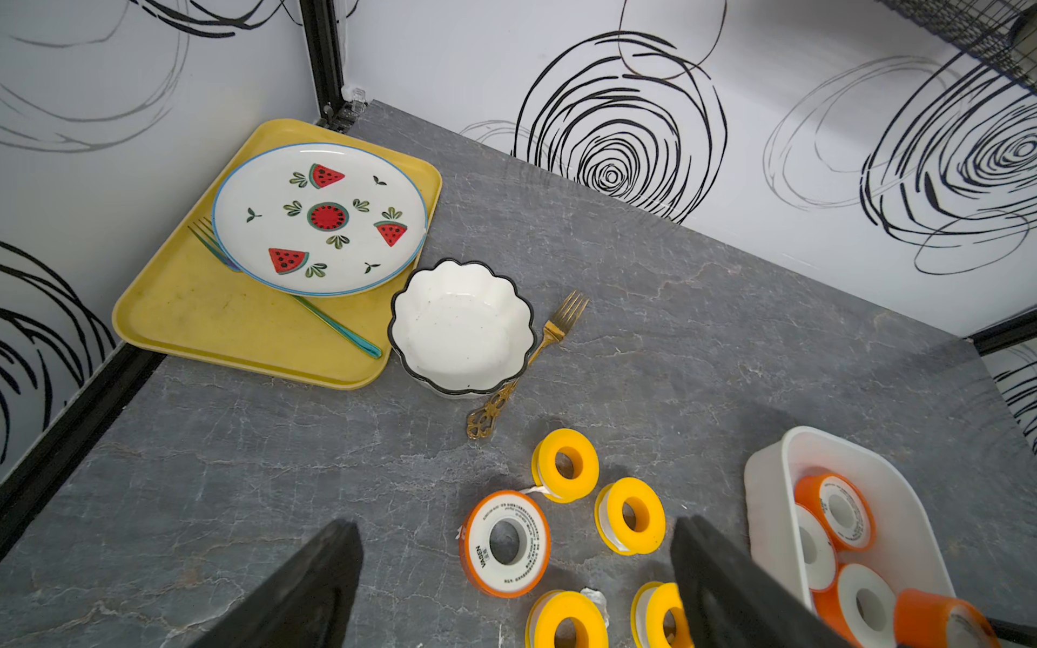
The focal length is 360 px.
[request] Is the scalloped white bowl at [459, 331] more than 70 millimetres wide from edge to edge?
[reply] Yes.
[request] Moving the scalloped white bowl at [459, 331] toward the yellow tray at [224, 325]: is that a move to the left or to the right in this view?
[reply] Left.
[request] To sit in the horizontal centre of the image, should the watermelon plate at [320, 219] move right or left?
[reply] Right.
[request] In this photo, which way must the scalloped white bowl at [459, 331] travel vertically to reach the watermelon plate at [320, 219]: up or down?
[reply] Up.
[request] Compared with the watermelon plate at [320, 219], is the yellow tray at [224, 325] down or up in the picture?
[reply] Down.
